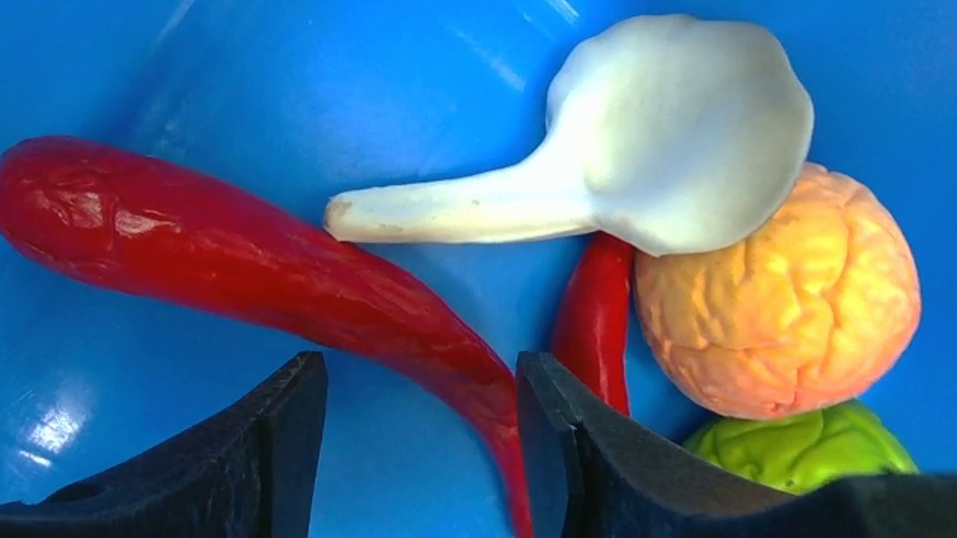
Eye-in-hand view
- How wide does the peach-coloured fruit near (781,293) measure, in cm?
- Maybe 4.3 cm.
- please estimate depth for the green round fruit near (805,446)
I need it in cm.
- The green round fruit near (805,446) sits about 16.8 cm away.
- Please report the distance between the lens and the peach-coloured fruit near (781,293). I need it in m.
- I'd estimate 0.142 m.
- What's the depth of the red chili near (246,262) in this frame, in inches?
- Somewhere near 5.0 in.
